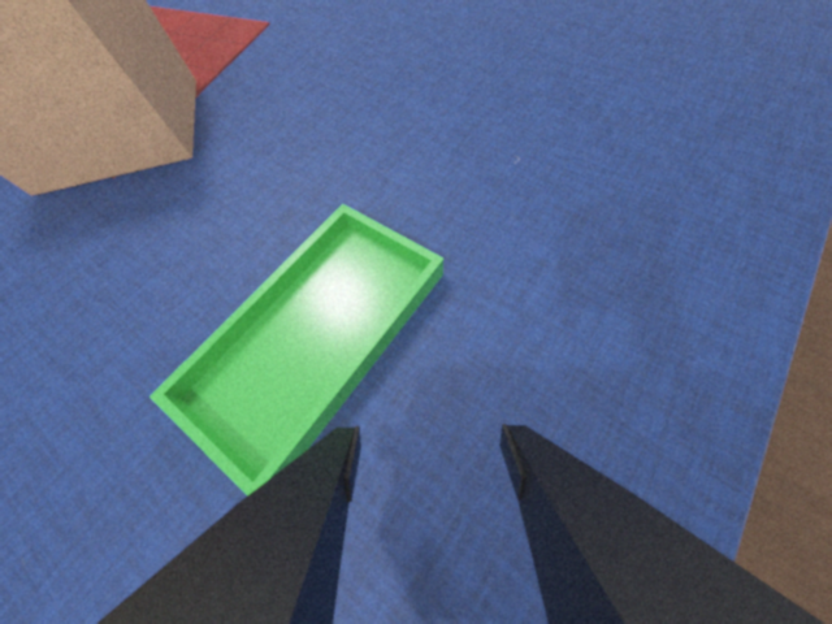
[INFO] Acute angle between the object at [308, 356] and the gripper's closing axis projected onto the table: 54°
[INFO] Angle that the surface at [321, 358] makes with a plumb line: 90°
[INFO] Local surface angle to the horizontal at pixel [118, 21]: 90°
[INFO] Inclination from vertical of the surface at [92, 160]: 0°
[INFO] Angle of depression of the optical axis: 64°
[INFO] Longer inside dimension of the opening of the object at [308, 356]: 12.2 cm
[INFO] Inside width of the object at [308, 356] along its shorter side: 5.9 cm
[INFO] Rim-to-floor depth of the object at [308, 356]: 1.1 cm
